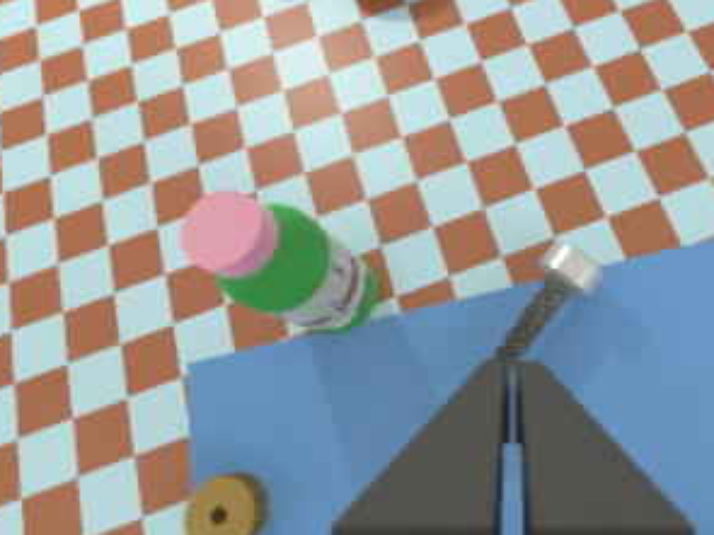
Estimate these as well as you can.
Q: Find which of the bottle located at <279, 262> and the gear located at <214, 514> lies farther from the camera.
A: The gear
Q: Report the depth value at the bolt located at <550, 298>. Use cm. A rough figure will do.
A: 25 cm
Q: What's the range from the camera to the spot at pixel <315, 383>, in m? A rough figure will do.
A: 0.31 m
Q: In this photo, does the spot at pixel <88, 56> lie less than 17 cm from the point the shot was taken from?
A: No
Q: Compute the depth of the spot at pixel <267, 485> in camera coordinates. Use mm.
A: 300 mm
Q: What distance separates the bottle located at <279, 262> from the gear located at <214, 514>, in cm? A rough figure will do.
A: 14 cm
